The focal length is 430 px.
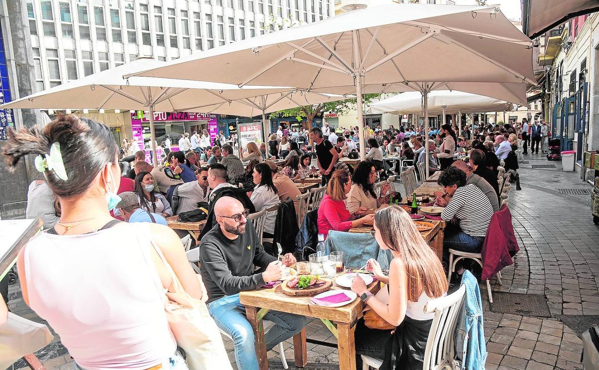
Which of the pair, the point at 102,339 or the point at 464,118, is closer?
the point at 102,339

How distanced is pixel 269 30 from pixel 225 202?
115 feet

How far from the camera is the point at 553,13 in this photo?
672 centimetres

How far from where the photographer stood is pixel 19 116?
9.18 meters

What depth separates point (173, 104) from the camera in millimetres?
10641

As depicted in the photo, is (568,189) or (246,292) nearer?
(246,292)

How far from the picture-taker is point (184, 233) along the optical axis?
599 centimetres

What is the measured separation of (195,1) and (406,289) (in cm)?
3641

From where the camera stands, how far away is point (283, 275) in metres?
3.29

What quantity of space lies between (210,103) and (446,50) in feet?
20.0

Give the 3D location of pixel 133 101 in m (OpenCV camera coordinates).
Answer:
(-3.71, -1.88, 9.59)

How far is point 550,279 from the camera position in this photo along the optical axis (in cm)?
536

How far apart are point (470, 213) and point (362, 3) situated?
291cm

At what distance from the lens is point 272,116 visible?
38.9 m

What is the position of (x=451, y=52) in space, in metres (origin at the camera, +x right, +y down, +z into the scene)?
(2.01, -1.76, 5.67)

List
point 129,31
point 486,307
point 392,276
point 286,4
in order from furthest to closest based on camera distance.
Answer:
point 286,4
point 129,31
point 486,307
point 392,276

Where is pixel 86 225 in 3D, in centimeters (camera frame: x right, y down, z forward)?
(-75, 14, 150)

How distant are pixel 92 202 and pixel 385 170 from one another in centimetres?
1357

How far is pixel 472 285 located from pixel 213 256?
184cm

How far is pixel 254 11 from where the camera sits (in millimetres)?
39438

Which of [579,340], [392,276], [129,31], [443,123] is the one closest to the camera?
[392,276]

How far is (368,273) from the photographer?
131 inches
